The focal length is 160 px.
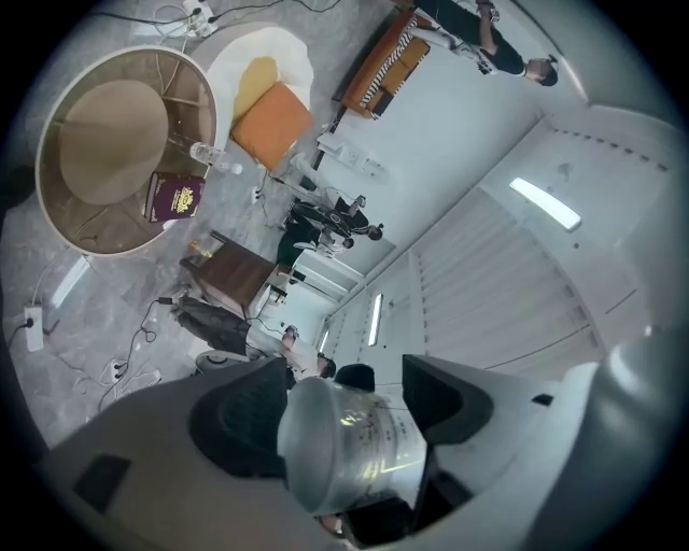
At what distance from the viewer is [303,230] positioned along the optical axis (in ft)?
10.949

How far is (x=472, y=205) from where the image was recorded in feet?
8.237

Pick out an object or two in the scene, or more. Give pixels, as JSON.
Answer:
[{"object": "container", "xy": [341, 443]}]

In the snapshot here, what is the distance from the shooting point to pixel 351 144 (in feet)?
8.079

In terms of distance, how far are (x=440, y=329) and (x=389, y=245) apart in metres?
2.473

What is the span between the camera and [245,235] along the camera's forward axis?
6.593 feet

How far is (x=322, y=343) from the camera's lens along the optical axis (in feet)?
18.057

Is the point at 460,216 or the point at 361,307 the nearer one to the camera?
the point at 460,216

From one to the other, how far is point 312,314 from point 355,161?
5.128 metres

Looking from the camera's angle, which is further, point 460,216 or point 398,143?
point 460,216

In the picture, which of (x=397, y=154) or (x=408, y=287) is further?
(x=408, y=287)

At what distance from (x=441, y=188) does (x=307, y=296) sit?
17.261 ft

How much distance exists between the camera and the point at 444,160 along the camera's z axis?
89.43 inches

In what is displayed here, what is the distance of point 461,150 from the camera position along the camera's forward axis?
2.038 m

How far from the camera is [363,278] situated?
4945 mm

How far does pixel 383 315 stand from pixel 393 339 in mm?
733

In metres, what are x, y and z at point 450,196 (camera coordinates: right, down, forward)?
(2.045, -1.584, 2.676)

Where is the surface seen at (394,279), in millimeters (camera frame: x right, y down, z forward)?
(1169, 59, 3835)
